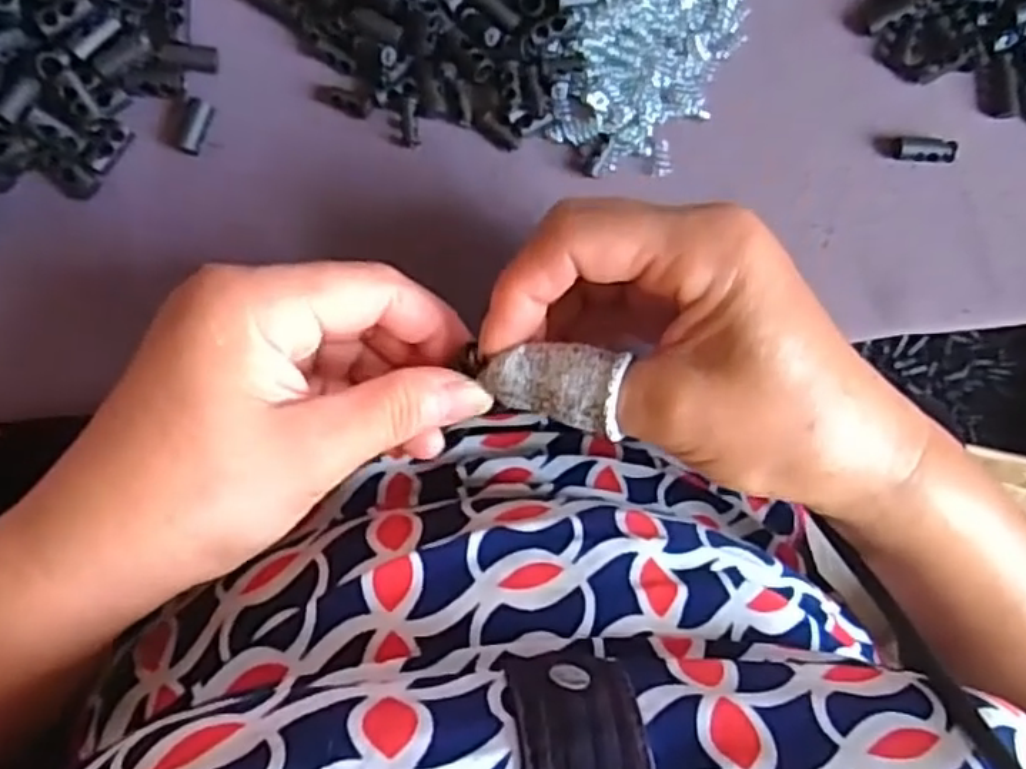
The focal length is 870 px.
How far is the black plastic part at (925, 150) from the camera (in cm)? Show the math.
Edge pixels: (893, 148), (957, 151)
True size ≈ 2.5 cm
Apparent size = sqrt((957 - 893)^2 + (151 - 148)^2) = 64 px
Depth = focal length * true size / apparent size = 870 * 2.5 / 64 = 34.0 cm
